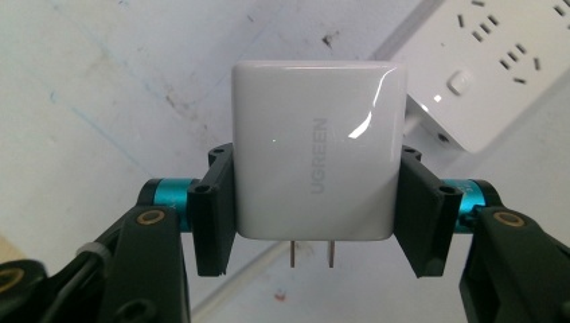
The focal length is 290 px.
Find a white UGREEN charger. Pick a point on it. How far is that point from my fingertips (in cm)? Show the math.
Where the fingertips would meet: pixel (310, 180), depth ≈ 11.4 cm
White UGREEN charger: pixel (319, 109), depth ≈ 8.3 cm
Ahead = object depth − fingertip depth = 8.3 − 11.4 = -3.1 cm
Right of the fingertips ≈ 0.0 cm
Down from the fingertips ≈ -2.2 cm
Straight-line distance = √(ahead² + right² + down²) = √((-3.1)² + 0.0² + (-2.2)²) = 3.8 cm
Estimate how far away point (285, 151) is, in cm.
8.7
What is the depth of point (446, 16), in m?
0.180
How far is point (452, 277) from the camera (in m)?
0.235
